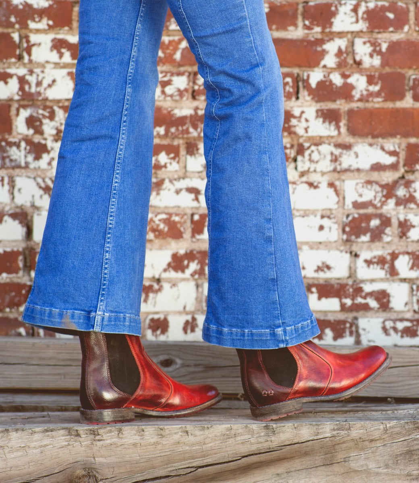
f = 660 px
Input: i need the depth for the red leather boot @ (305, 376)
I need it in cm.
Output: About 108.9 cm.
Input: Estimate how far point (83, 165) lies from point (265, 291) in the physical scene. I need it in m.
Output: About 0.362 m.
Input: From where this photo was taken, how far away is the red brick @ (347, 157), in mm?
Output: About 1546 mm.
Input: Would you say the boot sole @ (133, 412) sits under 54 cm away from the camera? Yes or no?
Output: No.
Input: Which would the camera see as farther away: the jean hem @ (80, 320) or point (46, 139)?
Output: Point (46, 139).
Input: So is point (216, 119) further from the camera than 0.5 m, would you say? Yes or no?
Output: Yes.
